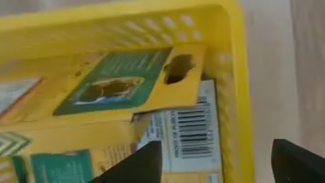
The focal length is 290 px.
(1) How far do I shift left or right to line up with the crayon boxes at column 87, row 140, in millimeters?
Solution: 44 mm left
